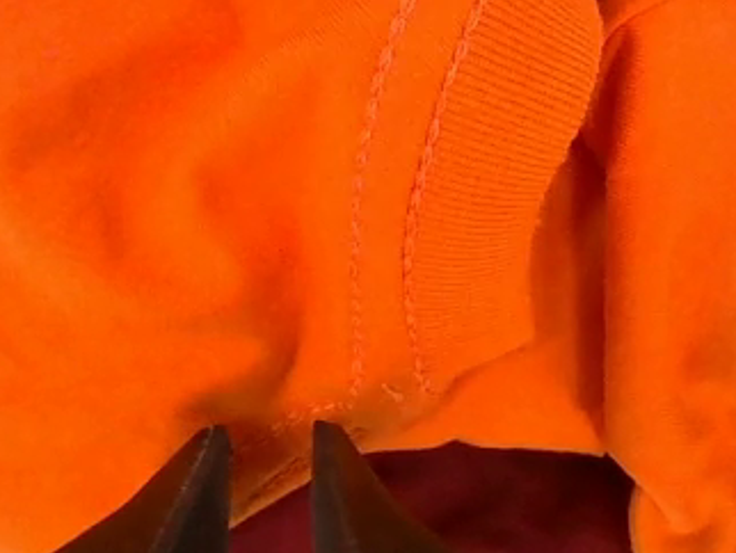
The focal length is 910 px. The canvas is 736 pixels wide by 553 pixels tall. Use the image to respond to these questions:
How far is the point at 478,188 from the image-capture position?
0.124 m

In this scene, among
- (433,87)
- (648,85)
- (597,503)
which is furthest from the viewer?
(597,503)

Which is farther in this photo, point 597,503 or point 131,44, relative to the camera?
point 597,503

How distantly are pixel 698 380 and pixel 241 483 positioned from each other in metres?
0.075

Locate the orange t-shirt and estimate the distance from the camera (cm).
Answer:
(138, 115), 13.0 cm

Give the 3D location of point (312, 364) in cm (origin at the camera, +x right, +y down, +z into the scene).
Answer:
(-0.9, 1.3, 13.6)

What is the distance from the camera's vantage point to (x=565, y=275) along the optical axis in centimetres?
15.1

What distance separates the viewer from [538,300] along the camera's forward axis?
0.150 m

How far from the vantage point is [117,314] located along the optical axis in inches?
5.13

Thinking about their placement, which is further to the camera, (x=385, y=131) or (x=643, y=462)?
(x=643, y=462)

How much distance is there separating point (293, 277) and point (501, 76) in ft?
0.131

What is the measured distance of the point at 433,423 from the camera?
0.156 m

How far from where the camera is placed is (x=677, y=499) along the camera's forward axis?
0.491 ft

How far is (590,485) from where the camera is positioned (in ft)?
0.597

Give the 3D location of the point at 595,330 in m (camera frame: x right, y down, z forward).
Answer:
(0.037, 0.009, 0.152)

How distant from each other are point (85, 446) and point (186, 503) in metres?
0.038

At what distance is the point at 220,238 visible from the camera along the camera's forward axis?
12.9 centimetres

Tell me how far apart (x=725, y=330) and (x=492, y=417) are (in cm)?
4.0

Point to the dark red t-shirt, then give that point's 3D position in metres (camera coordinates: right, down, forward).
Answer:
[483,526], at (0.023, 0.051, 0.183)
